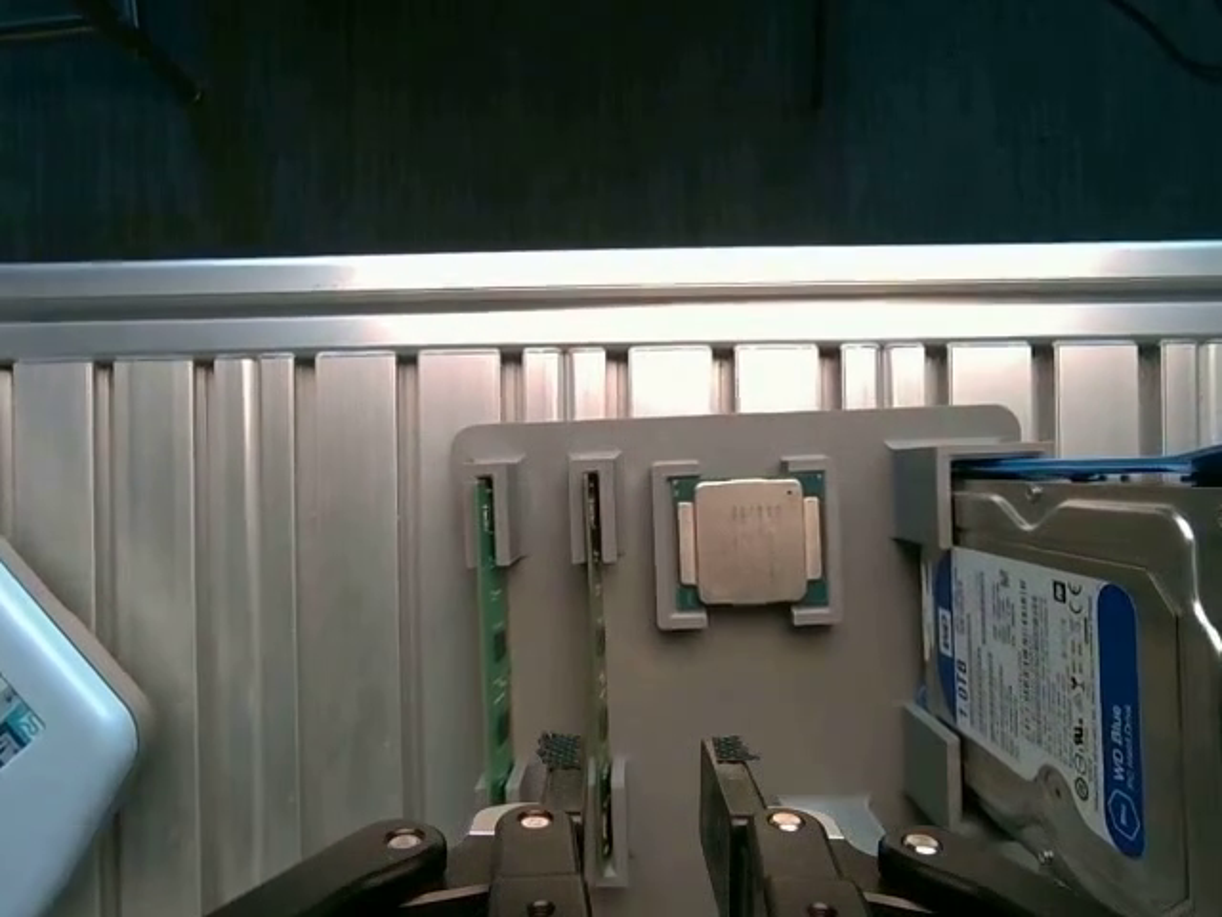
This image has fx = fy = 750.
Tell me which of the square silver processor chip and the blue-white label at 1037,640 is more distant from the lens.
The square silver processor chip
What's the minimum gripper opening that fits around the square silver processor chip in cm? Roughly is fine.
Approx. 4 cm
